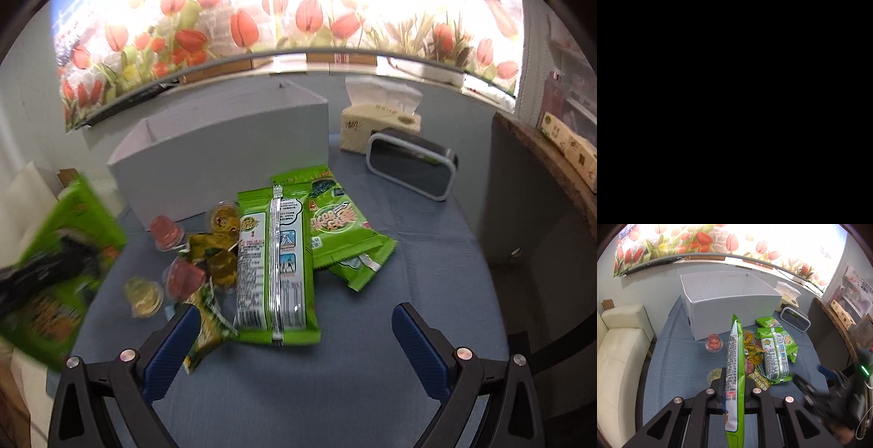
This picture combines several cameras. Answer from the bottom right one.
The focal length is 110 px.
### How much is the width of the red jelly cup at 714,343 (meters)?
0.05

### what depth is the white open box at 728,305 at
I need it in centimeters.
23

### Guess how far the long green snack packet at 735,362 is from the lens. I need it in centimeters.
9

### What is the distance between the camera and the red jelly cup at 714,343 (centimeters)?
25

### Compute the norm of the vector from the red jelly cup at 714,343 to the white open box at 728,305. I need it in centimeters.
10

